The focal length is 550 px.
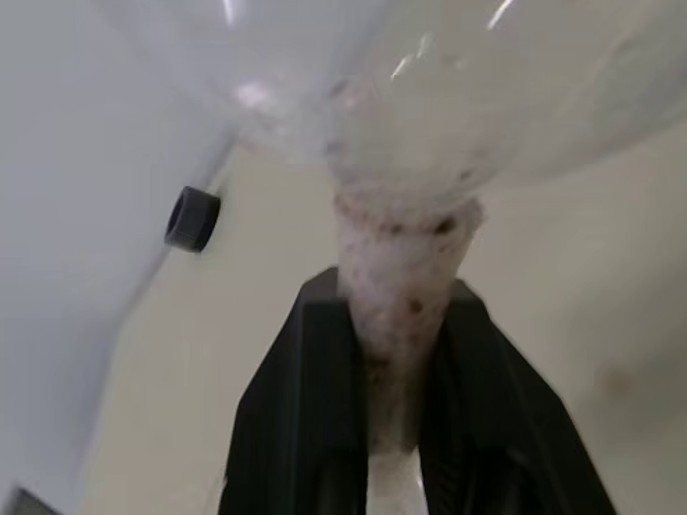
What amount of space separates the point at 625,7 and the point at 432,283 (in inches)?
2.19

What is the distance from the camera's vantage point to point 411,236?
0.06 m

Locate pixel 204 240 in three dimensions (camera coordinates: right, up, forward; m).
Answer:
(-0.135, 0.016, 0.529)

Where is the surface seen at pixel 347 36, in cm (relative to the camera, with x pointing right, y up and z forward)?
(0.1, 3.0, 7.4)

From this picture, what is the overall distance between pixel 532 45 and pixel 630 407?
0.08 meters

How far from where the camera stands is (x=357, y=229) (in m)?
0.06

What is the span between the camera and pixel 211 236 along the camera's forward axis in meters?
0.53

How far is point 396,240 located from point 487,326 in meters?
0.02

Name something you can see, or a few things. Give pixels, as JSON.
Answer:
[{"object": "wine glass", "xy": [411, 77]}]

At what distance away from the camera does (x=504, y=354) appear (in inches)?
2.72

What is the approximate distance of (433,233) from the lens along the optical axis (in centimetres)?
6.2

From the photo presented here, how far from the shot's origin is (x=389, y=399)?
2.88 inches

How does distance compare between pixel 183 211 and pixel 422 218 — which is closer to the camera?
pixel 422 218

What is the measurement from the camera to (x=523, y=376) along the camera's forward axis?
6.7 cm

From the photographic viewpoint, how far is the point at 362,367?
0.07 metres

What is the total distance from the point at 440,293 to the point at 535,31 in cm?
3.8
